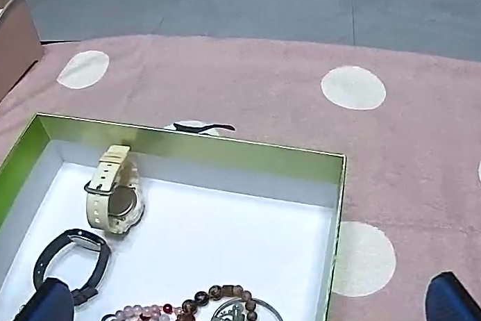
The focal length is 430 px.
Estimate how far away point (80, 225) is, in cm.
36.5
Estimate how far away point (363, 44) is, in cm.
123.5
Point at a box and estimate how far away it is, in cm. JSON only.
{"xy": [248, 215], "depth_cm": 36.7}
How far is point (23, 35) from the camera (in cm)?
48.5
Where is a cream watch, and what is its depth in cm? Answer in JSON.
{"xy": [117, 171], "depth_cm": 33.1}
